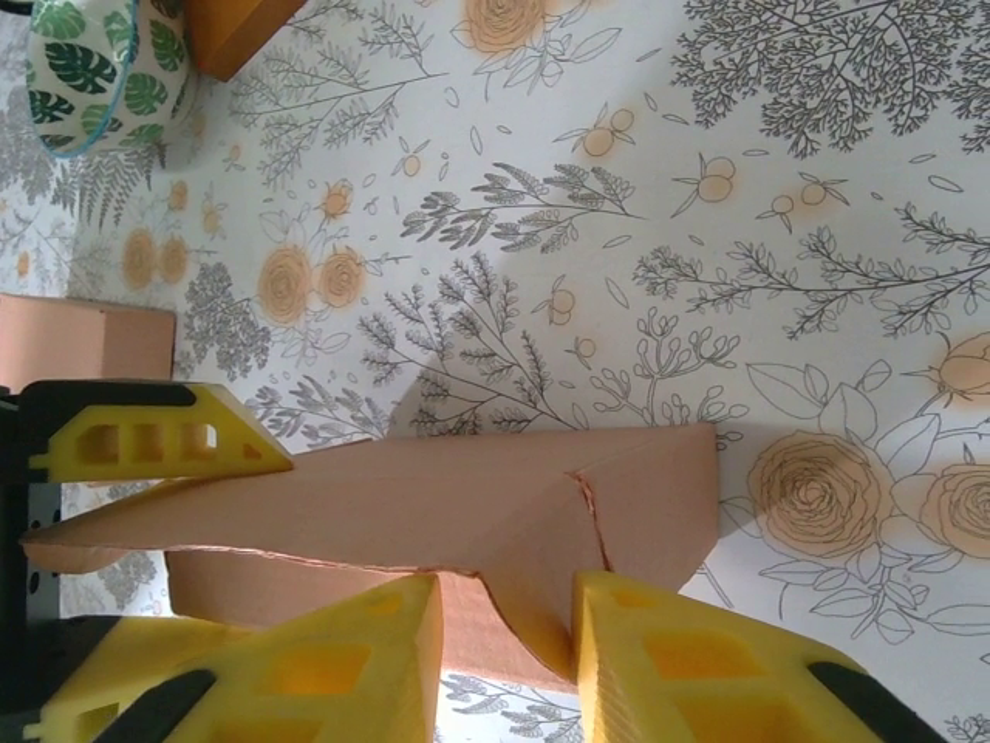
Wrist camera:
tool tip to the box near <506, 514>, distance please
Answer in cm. 1.8 centimetres
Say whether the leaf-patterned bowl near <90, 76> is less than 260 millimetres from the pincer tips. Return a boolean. false
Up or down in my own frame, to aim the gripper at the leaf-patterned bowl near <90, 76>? up
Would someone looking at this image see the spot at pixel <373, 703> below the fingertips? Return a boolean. true
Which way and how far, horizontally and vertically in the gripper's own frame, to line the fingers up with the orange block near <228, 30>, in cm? 14.2 centimetres to the left, 10.1 centimetres up
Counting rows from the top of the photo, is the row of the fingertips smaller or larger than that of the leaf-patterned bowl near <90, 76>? larger
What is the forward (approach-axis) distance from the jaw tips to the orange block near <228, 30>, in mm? 292 millimetres
